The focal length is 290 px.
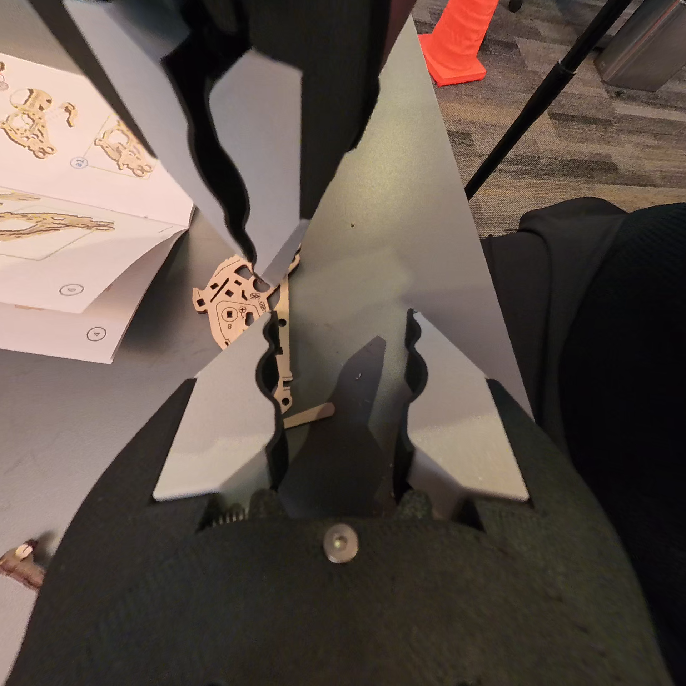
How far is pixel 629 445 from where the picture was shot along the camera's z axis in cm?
15.8

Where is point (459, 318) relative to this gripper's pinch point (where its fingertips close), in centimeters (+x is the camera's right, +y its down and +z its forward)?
(7.3, 0.0, 2.9)

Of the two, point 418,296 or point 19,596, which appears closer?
point 19,596

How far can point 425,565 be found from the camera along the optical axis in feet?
0.152

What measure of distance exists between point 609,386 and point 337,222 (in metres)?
0.192

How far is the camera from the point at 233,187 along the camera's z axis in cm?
11.2

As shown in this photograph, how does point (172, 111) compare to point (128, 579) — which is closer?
point (128, 579)

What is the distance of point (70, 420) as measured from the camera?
126 mm

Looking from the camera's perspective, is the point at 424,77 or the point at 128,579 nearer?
the point at 128,579

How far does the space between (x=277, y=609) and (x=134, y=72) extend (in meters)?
0.125

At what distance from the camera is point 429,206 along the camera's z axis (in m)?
0.202

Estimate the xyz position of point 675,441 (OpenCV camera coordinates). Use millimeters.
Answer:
(163, 48, 141)

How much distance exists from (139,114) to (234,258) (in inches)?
2.94

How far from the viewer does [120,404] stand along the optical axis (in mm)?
131

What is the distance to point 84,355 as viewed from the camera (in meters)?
0.112

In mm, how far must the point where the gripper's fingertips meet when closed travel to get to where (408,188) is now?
116

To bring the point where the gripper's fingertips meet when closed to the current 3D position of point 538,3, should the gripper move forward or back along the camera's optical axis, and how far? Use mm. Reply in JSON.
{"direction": "forward", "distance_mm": 1580}

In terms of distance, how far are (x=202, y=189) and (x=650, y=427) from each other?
0.239 metres

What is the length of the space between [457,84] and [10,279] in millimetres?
1869

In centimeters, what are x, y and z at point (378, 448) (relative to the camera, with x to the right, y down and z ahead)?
(1.8, 5.4, 14.8)

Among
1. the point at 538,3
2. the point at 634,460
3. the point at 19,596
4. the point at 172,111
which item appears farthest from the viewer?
the point at 538,3

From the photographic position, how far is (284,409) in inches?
5.65

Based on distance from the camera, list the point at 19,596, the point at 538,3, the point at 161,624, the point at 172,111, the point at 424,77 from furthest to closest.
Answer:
1. the point at 538,3
2. the point at 424,77
3. the point at 19,596
4. the point at 172,111
5. the point at 161,624

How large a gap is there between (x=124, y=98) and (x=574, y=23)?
2.891 meters

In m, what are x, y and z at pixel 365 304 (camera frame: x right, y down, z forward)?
(0.013, -0.023, 0.170)

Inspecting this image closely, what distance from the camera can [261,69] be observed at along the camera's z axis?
0.064 m

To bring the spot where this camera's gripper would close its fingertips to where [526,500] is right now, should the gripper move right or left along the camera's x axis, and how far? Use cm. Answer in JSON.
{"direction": "right", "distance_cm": 3.8}
